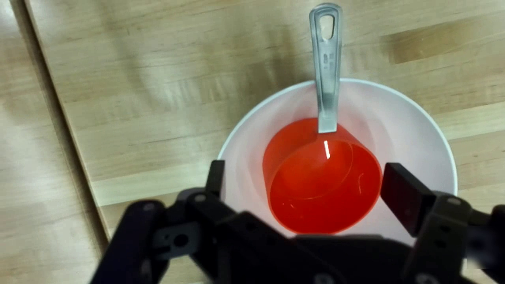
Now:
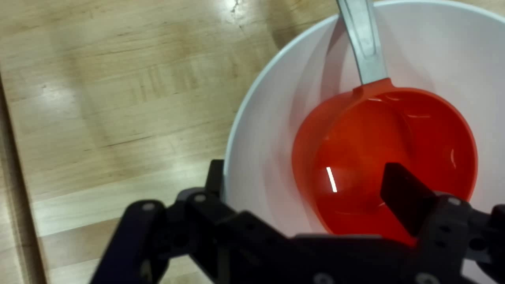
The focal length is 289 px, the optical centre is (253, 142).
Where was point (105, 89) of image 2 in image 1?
[143, 97]
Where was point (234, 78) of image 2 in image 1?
[250, 94]
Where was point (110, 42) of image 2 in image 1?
[146, 57]
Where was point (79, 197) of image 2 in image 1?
[127, 179]
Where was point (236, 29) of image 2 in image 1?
[253, 53]
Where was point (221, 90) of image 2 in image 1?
[240, 103]
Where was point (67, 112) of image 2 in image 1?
[113, 114]
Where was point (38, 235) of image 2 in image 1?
[97, 205]
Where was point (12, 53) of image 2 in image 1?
[61, 61]
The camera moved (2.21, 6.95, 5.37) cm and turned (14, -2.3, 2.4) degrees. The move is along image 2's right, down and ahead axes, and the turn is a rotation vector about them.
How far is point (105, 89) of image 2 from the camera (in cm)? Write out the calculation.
In image 1: (143, 97)
Lens distortion: small
Corrected for the turn = (143, 97) rotated by (-14, 2.3, -2.4) degrees = (156, 172)
Parallax in y = 172 - 89 = 83 px
Pixels from centre = 172 - 142 = 30 px
Depth = (focal length · move down - pixels from centre · move ahead) / parallax = (289 · 6.95 - 30 · 5.37) / 83 = (2008.55 - 161.1) / 83 = 1847.45 / 83 = 22.3 cm
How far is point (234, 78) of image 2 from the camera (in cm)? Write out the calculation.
In image 1: (250, 94)
Lens distortion: small
Corrected for the turn = (250, 94) rotated by (-14, 2.3, -2.4) degrees = (261, 165)
Parallax in y = 165 - 78 = 87 px
Pixels from centre = 165 - 142 = 23 px
Depth = (focal length · move down - pixels from centre · move ahead) / parallax = (289 · 6.95 - 23 · 5.37) / 87 = (2008.55 - 123.51) / 87 = 1885.04 / 87 = 21.7 cm
